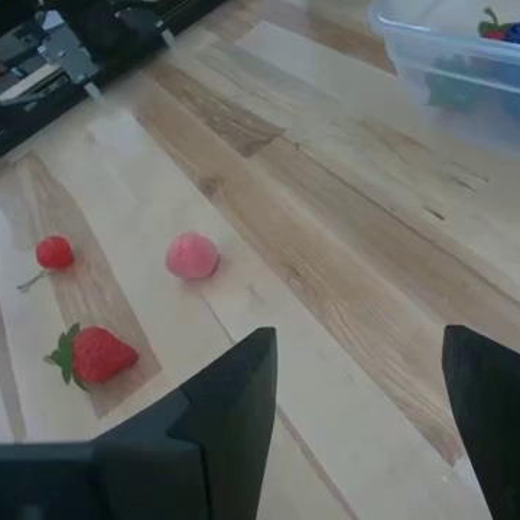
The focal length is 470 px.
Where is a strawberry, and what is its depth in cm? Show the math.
Position in the image: (91, 356)
Edges: (67, 331), (111, 377)
Size in pixels = √((111 − 67)² + (377 − 331)²) = 64 px
Real size ≈ 3.8 cm
Distance = focal length × real size ÷ size in pixels = 470 × 3.8 ÷ 64 = 27.9 cm
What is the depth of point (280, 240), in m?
0.308
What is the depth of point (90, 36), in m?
0.528
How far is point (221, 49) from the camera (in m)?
0.499
